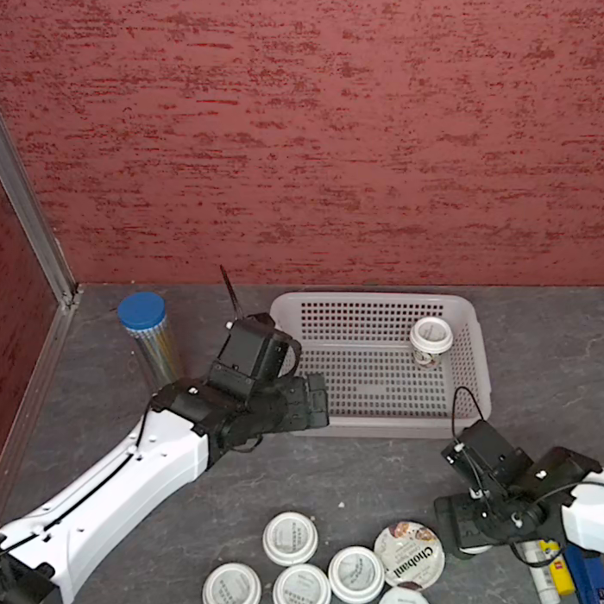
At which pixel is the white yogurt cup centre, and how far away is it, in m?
(357, 574), 0.820 m
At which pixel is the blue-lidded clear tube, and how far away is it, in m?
(144, 313), 0.911 m
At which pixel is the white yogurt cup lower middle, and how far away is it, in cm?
(301, 593), 80.0 cm
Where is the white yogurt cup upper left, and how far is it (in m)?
(288, 538), 0.846 m
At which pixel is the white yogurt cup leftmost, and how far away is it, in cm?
(232, 593), 80.1 cm
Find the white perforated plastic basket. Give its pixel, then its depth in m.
(361, 344), 1.130 m
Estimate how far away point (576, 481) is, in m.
0.585
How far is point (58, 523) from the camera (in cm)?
46.3
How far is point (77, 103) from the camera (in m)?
0.973
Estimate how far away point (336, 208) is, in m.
1.126
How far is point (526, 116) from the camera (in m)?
0.981
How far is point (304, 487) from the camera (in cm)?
96.6
